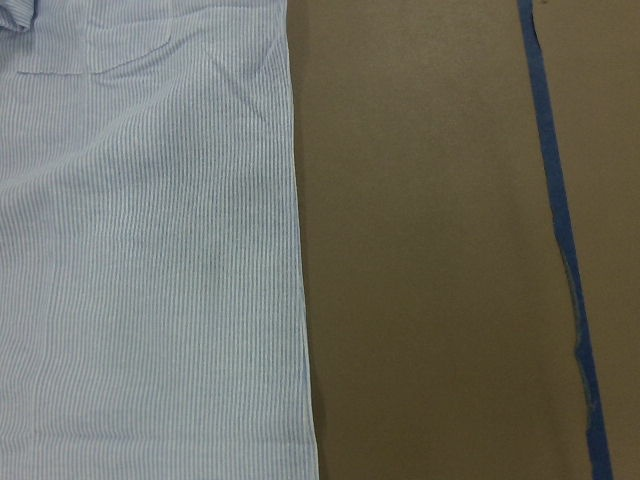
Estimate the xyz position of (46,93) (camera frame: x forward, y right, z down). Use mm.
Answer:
(313, -187, -99)

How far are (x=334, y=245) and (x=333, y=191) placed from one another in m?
0.034

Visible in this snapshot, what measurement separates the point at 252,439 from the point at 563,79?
0.279m

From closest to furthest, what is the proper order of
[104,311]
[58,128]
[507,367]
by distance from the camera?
1. [507,367]
2. [104,311]
3. [58,128]

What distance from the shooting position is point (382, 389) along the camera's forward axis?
0.252 m

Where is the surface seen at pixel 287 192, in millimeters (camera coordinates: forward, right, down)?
(280, -20, -28)

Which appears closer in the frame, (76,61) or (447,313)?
(447,313)

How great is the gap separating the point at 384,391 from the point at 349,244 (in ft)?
0.276

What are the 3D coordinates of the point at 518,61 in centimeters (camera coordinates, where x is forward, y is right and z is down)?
(28.7, 12.3, -11.0)

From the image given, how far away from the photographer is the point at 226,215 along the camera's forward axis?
280 millimetres

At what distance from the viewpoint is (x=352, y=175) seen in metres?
0.281

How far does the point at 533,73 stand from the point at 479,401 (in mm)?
198

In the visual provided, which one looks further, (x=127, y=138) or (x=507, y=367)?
(x=127, y=138)

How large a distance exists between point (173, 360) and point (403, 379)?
130 mm

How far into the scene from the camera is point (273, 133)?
0.290 meters

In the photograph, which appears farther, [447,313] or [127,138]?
[127,138]

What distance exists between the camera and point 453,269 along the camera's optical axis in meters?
0.263

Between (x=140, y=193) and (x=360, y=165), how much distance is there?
138 millimetres

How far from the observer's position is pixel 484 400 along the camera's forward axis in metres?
0.246

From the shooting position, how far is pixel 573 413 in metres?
0.240

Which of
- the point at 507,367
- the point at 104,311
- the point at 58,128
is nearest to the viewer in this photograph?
the point at 507,367

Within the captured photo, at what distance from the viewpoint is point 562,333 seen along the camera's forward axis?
249 millimetres

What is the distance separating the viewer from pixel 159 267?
0.277 metres
